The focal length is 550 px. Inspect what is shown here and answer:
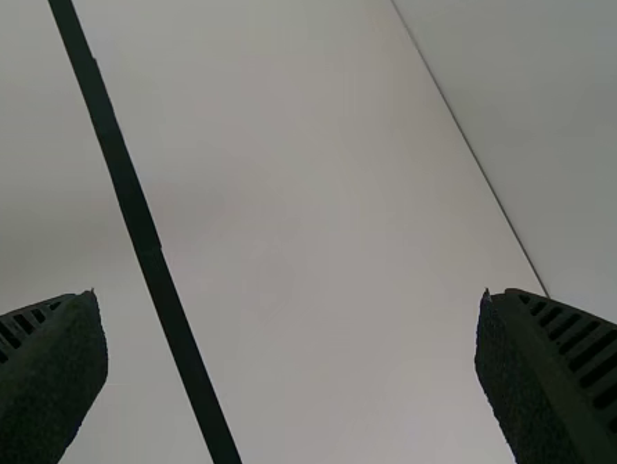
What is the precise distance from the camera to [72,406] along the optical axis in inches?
3.92

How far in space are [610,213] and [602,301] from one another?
0.076 m

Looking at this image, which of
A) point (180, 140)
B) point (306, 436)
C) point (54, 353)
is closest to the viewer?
point (54, 353)

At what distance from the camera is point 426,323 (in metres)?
0.441

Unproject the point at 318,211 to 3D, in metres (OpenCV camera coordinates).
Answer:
(0.009, -0.017, 0.460)

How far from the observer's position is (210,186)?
0.447 m

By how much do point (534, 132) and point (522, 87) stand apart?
1.49 inches

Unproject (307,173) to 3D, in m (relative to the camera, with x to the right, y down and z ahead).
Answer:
(0.000, -0.049, 0.473)

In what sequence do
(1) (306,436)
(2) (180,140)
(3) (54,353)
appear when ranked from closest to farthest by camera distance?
(3) (54,353) → (1) (306,436) → (2) (180,140)

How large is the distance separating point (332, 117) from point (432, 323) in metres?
0.205

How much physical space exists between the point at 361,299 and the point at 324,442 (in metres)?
0.115

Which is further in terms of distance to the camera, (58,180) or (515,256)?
(515,256)

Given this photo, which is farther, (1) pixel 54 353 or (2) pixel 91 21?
(2) pixel 91 21

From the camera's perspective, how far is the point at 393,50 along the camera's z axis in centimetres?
55.2

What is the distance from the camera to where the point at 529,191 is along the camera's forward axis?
473 millimetres

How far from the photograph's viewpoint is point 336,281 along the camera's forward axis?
0.438 m

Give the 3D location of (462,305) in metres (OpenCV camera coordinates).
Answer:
(0.131, 0.063, 0.455)

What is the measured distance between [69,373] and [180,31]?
45.8 centimetres

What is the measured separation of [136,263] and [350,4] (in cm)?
34.2

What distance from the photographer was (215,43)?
505 mm

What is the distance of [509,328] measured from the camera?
0.095m

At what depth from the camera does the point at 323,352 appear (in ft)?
1.352

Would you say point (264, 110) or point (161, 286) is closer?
point (161, 286)
